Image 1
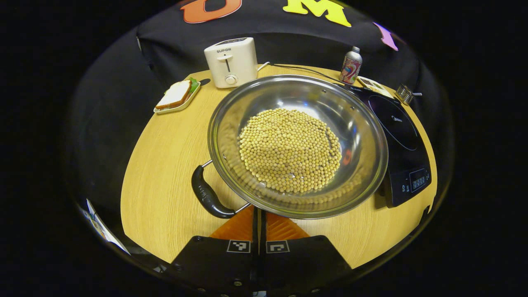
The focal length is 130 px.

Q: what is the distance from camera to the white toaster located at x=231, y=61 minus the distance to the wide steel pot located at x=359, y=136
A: It's 6.8 centimeters farther away.
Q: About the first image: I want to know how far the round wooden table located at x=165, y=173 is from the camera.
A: The depth is 21.1 centimeters.
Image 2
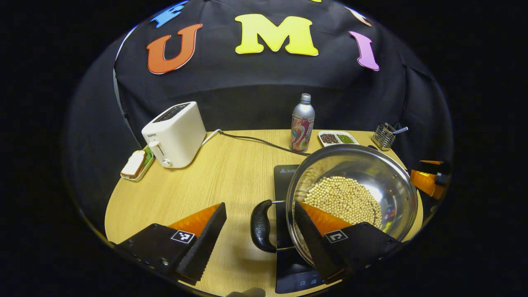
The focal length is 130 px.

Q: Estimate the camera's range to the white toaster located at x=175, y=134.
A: That's 29.1 centimeters.
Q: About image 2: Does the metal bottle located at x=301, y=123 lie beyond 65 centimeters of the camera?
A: nope
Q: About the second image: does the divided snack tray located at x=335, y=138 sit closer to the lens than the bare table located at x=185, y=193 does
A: nope
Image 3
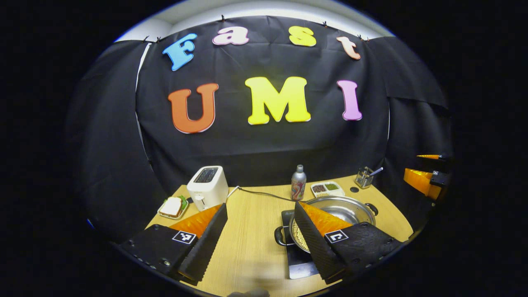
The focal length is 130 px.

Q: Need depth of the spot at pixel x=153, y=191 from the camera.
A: 63.6 centimeters.
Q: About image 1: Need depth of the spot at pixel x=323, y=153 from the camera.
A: The camera is 20.8 centimeters from the spot at pixel x=323, y=153.
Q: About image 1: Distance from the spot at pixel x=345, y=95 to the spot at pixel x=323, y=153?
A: ~13.7 centimeters
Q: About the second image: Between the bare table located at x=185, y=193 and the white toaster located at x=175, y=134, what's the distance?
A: ~17.6 centimeters
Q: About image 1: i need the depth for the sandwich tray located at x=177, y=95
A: 29.7 centimeters from the camera.
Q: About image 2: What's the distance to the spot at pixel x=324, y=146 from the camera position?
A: The depth is 37.4 centimeters.
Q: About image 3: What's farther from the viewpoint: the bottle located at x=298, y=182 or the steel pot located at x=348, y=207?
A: The bottle is further away.
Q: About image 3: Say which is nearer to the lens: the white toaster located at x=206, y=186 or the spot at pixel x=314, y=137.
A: Closer: the white toaster located at x=206, y=186
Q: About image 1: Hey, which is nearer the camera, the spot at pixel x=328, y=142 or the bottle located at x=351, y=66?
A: The spot at pixel x=328, y=142 is closer.
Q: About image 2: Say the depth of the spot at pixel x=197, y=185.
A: About 29.6 centimeters from the camera.
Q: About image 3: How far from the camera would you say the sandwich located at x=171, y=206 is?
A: 44.1 centimeters or so.
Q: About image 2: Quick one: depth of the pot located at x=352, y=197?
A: It's about 18.1 centimeters away.
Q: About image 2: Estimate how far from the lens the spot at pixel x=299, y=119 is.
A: Depth: 31.6 centimeters.
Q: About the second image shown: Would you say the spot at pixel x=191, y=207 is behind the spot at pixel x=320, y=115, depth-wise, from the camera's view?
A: nope
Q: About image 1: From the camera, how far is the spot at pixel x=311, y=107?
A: Maybe 24.6 centimeters.
